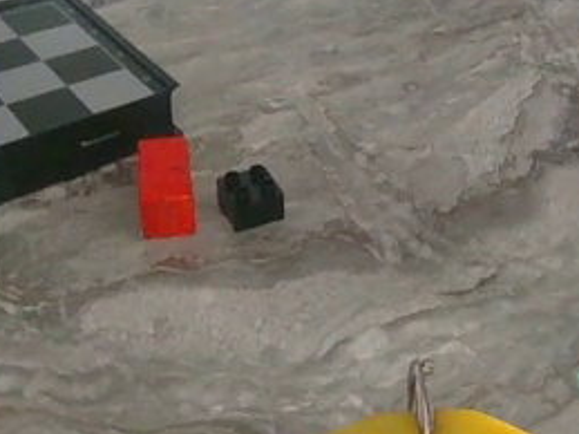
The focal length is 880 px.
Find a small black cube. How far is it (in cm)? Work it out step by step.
Location: (251, 200)
Opposite edges: (219, 205), (280, 190)
Span in pixels = √((280 - 219)² + (205 - 190)²) = 63 px
Actual span ≈ 3.7 cm
Depth = focal length · actual span / span in pixels = 880 · 3.7 / 63 = 51.7 cm
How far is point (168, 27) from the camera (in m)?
0.72
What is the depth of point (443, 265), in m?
0.51
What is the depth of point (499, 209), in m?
0.55
